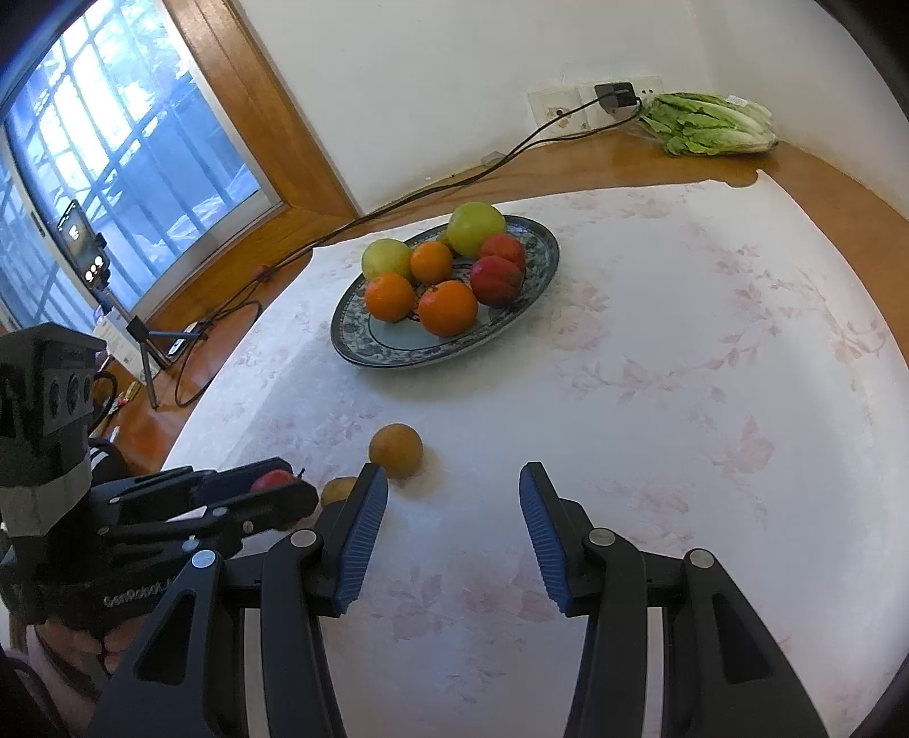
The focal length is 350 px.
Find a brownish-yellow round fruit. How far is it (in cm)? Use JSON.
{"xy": [396, 447], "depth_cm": 15.6}
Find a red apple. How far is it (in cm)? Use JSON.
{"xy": [497, 280], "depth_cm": 19.7}
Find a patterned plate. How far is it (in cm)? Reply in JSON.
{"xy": [367, 342], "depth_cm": 23.9}
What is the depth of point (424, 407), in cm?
19.2
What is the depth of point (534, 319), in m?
0.204
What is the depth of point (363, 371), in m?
0.232
